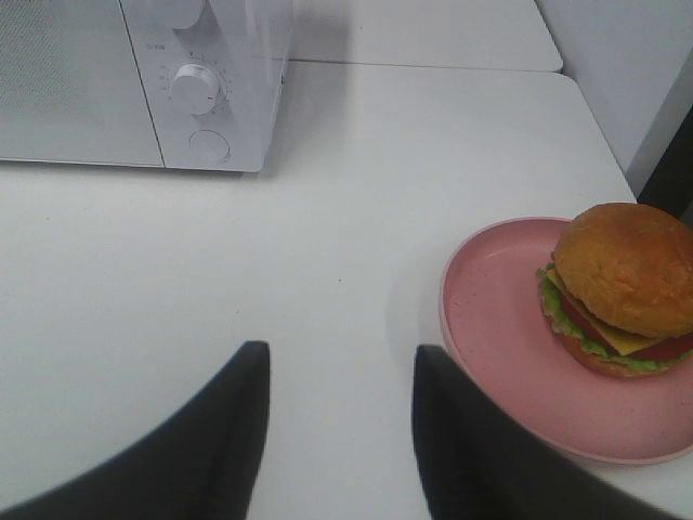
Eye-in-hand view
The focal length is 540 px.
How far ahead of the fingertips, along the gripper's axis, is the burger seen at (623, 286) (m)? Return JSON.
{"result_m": 0.190}
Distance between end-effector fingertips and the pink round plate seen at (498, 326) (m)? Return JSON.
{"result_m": 0.312}
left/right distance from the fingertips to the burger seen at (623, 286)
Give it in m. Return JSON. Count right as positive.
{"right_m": 0.169}
